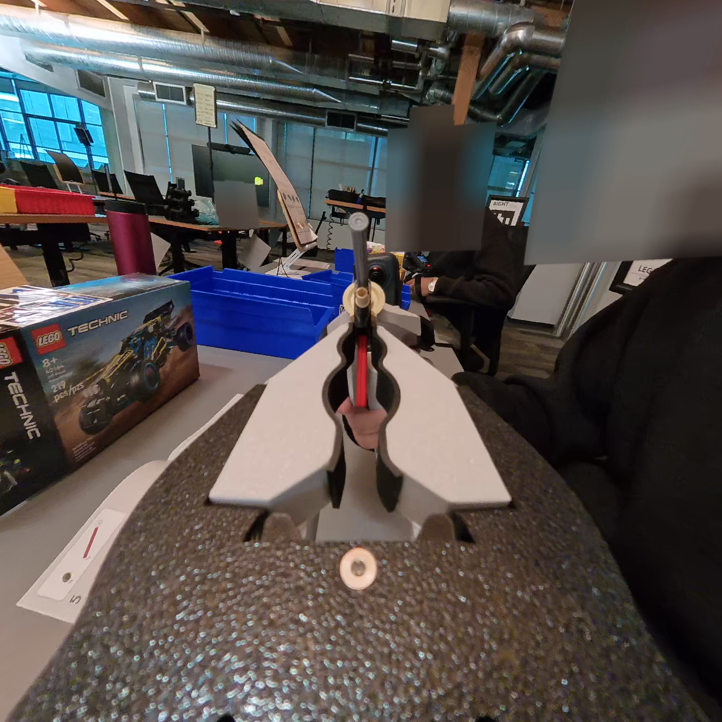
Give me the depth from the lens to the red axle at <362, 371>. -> 0.135 meters
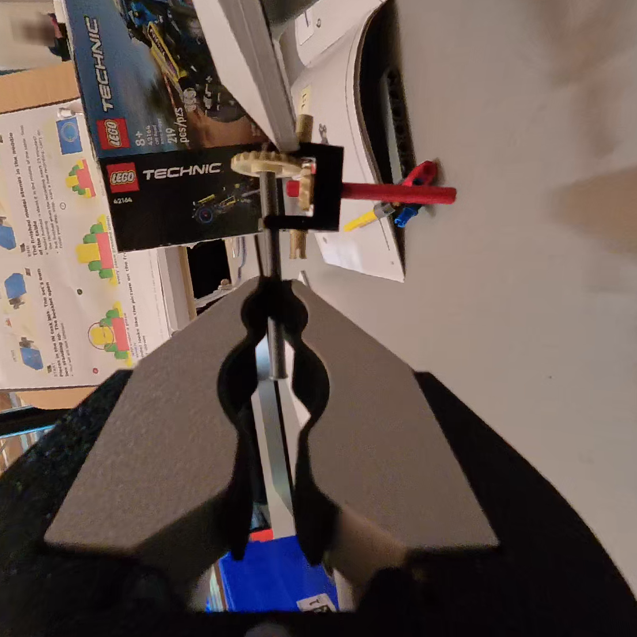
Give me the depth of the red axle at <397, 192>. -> 0.144 meters
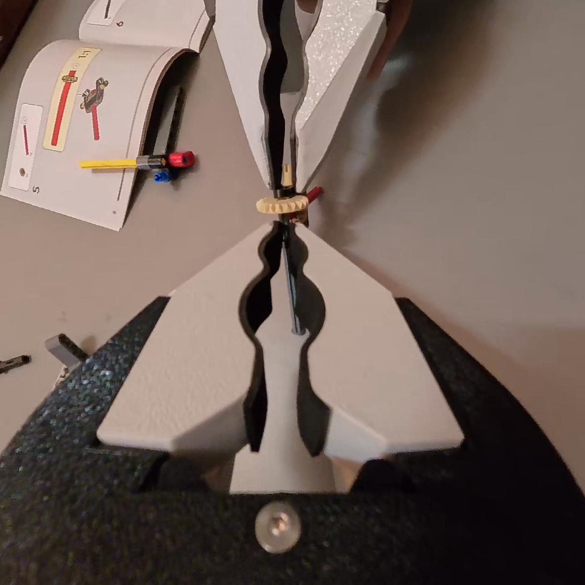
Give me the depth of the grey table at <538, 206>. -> 0.170 meters
